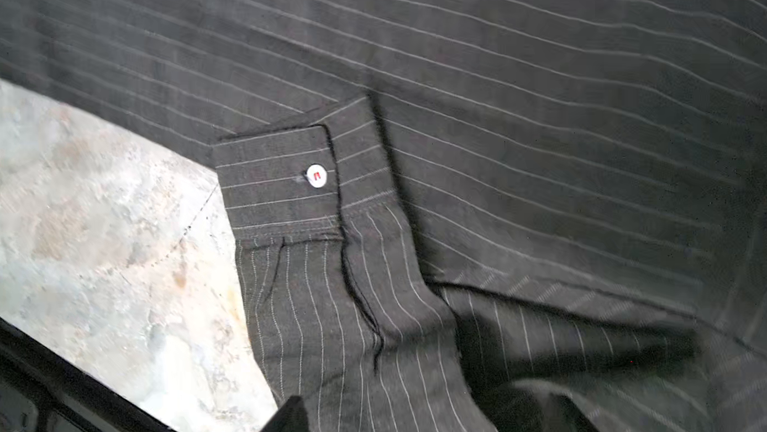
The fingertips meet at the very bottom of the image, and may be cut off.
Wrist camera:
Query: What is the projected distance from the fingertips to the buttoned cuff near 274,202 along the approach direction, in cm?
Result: approx. 13.0 cm
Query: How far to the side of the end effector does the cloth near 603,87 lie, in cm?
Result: right: 8.4 cm
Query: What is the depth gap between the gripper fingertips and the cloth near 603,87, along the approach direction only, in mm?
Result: approx. 111 mm
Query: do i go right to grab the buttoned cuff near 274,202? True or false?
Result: false
